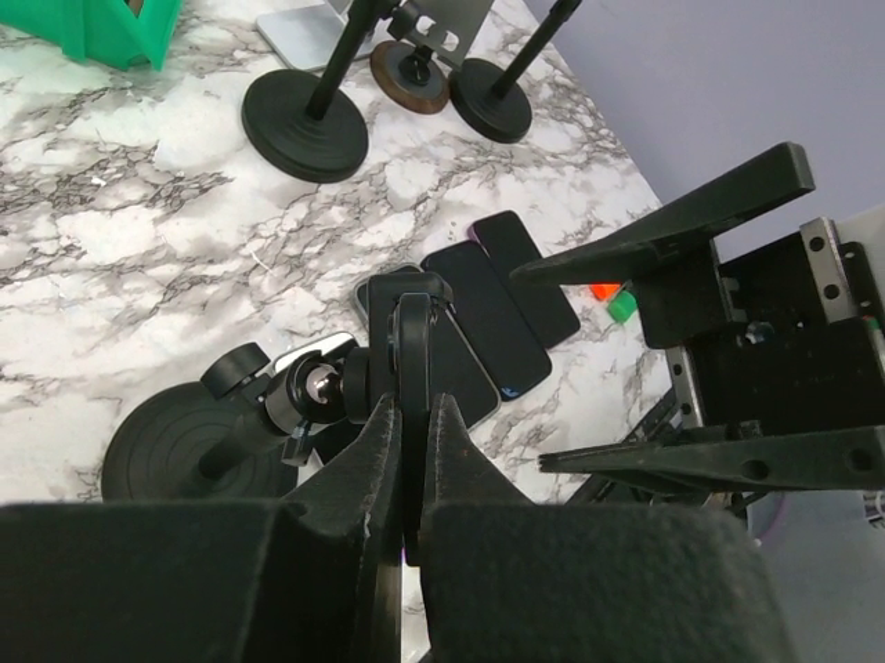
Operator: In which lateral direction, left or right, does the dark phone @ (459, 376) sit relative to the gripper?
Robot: right
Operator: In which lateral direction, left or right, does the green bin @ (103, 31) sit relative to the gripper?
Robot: left
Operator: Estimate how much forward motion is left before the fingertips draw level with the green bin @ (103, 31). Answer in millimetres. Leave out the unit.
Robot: 329
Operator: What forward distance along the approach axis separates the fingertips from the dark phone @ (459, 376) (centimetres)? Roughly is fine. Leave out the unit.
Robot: 19
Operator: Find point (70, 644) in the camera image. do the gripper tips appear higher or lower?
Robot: higher
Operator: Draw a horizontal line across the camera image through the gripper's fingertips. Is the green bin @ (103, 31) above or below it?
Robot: above
